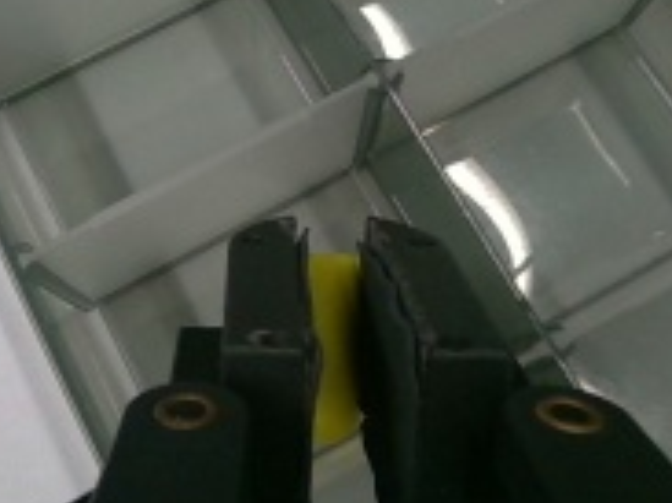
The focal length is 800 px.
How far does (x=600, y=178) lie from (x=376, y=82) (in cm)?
6.4

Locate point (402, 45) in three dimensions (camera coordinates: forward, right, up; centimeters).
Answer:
(17.2, 1.4, 4.4)

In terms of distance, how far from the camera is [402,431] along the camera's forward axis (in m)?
0.08

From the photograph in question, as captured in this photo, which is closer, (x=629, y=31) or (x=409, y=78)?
(x=409, y=78)

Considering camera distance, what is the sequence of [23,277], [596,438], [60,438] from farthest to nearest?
[60,438], [23,277], [596,438]

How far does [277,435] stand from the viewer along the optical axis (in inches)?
2.89

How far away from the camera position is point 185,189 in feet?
0.40

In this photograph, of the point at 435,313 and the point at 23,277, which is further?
the point at 23,277

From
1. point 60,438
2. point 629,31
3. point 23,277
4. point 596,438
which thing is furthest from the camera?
point 629,31

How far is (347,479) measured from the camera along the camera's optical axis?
0.15m

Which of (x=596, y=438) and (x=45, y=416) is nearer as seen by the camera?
(x=596, y=438)

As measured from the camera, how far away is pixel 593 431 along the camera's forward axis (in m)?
0.07

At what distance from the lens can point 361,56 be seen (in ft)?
0.42

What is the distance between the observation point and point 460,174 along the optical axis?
0.17 metres

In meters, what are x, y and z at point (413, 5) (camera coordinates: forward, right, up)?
(0.174, 0.016, 0.053)

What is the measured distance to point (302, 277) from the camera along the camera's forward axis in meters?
0.09

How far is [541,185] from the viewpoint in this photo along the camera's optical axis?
0.17m

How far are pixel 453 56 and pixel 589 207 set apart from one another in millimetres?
50

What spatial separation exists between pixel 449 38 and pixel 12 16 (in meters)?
0.08

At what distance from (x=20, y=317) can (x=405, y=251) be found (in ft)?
0.32

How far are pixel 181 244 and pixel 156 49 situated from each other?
0.05 meters

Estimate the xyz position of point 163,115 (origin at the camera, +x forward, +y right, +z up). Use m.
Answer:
(0.165, -0.037, 0.029)

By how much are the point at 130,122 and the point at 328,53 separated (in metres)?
0.05
